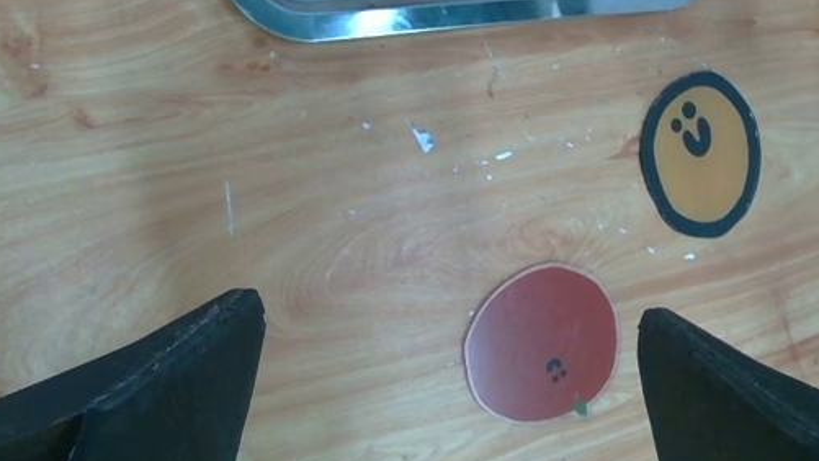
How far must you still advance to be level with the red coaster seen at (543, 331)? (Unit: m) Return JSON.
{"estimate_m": 0.110}
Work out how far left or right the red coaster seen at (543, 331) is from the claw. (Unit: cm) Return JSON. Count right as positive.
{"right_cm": 4.5}
